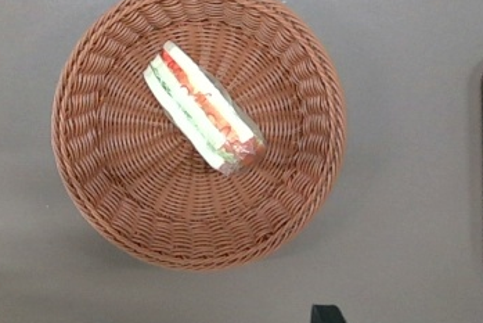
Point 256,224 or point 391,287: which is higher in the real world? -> Point 256,224.
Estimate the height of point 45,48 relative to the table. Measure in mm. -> 0 millimeters.
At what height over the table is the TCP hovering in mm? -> 432 millimeters.
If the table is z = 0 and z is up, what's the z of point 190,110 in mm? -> 96 millimeters.
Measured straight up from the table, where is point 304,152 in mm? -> 26 millimeters.
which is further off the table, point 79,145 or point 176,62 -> Point 176,62.
